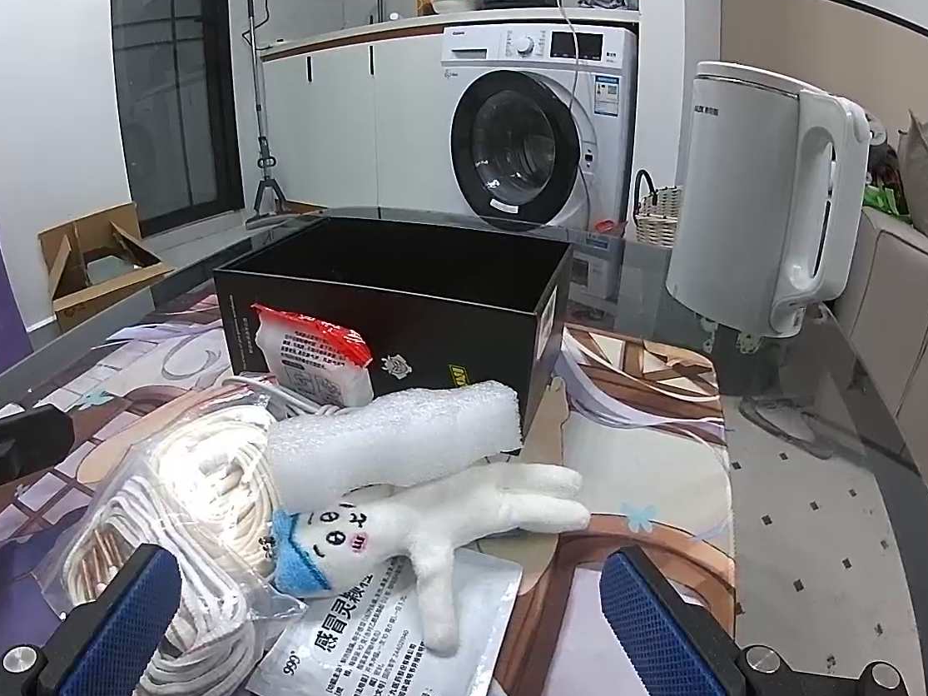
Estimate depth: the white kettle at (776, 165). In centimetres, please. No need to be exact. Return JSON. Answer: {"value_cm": 28}
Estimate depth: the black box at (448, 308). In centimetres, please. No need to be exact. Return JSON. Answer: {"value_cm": 22}
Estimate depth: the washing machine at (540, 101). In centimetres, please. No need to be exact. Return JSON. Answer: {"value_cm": 112}
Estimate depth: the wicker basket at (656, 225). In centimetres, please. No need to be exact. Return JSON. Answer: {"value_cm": 93}
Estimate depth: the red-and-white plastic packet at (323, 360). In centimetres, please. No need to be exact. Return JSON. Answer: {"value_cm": 22}
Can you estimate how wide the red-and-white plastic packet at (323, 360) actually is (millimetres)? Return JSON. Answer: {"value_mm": 36}
